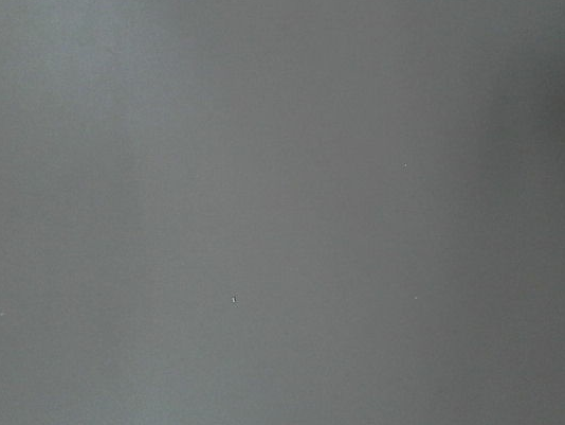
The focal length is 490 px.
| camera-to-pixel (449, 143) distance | 36 cm. |
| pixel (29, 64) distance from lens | 42 cm. |
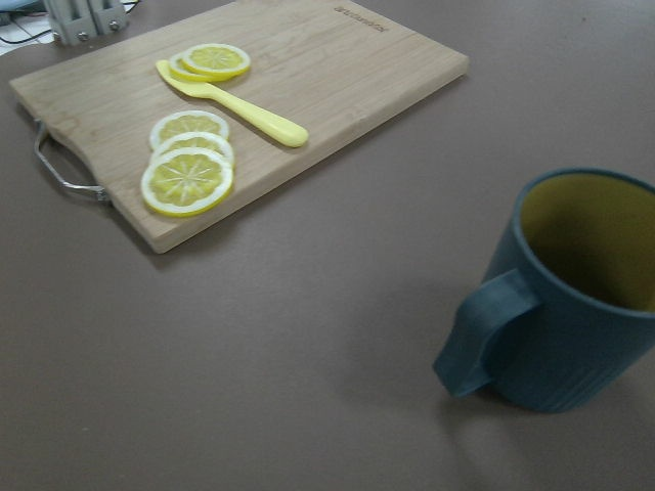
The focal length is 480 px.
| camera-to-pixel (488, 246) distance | 31 cm. |
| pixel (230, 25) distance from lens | 47 cm. |
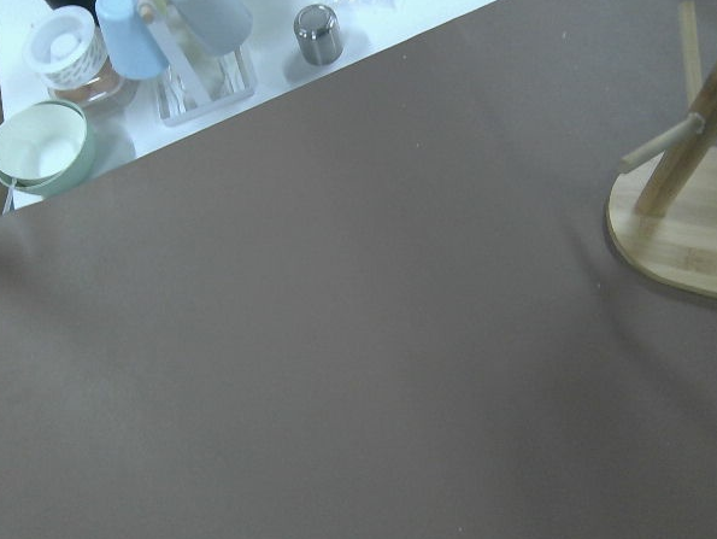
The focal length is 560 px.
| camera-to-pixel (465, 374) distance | 48 cm. |
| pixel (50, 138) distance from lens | 75 cm. |
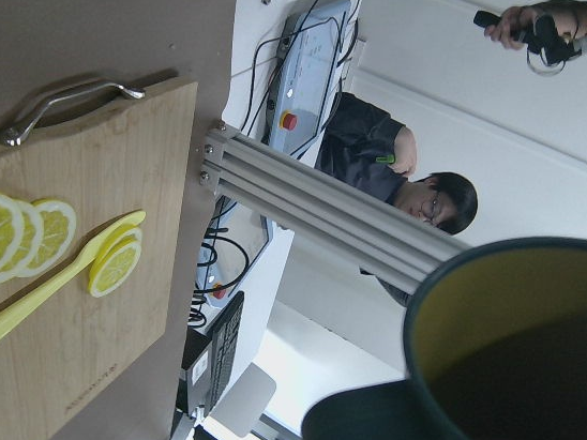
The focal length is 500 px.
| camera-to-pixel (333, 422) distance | 12 cm. |
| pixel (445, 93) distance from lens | 231 cm. |
